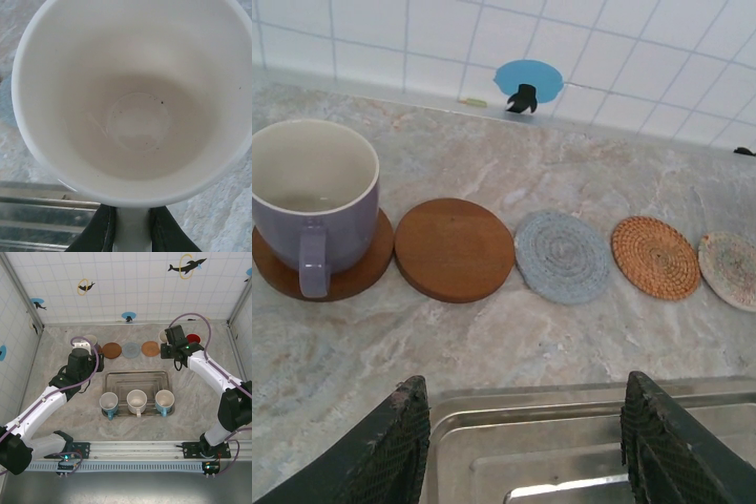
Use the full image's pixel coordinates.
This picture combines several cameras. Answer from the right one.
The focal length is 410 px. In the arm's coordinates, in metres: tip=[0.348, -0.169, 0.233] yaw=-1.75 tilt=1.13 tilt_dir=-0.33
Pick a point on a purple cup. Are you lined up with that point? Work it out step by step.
Purple cup: pixel (306, 196)
Where the gripper would land if it went straight down: (420, 493)
Error right in the image: about -0.127 m
Error up in the image: about 0.206 m
Image right, in the arm's axes = (cos(yaw), sin(yaw)) = (cos(-1.75), sin(-1.75)) = (-0.178, -0.984)
Image up, in the arm's axes = (-sin(yaw), cos(yaw)) = (0.984, -0.178)
Move = error right * image right + error up * image up = -0.127 * (-0.178, -0.984) + 0.206 * (0.984, -0.178) = (0.225, 0.088) m
Target = tip + move = (0.348, -0.169) + (0.225, 0.088) = (0.573, -0.081) m
Distance to move = sqrt(0.225^2 + 0.088^2) = 0.242 m
Lined up (within 0.02 m)? 0.242 >= 0.02, so no
